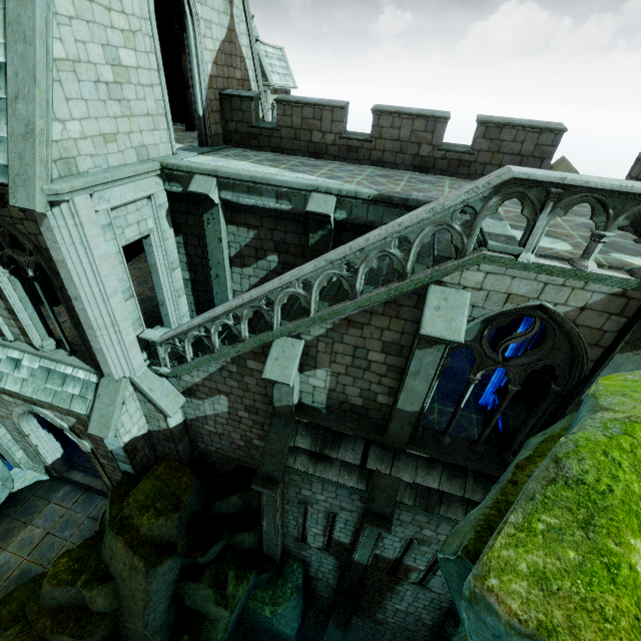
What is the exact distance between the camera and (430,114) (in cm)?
965

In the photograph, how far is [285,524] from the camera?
37.9 feet

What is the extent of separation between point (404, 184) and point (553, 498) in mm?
8267

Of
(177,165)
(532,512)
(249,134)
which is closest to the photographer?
(532,512)

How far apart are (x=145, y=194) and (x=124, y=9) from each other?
386cm

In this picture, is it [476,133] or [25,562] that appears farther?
[25,562]

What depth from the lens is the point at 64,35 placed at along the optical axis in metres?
6.13

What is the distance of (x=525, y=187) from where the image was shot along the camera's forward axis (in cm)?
486

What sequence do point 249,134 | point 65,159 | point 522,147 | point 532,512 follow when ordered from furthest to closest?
point 249,134 > point 522,147 > point 65,159 > point 532,512

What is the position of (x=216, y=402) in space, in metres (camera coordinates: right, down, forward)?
(-3.34, 2.63, 10.31)

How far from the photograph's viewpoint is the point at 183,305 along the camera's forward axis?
11305mm

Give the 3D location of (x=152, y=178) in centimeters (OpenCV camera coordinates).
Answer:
(-456, -385, 871)

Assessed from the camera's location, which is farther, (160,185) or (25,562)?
(25,562)

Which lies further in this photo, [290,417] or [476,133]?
[476,133]

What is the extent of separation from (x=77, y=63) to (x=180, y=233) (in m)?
4.47

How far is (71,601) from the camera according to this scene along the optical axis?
923cm

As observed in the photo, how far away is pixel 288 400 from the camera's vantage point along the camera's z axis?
28.2ft

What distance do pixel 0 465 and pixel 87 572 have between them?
22.4ft

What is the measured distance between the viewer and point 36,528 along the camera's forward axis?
12672mm

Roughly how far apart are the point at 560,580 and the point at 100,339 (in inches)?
386

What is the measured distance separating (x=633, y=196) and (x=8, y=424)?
63.8 feet

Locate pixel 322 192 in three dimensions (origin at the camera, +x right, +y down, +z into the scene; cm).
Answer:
(4, -317, 795)

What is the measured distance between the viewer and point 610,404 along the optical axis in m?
3.56
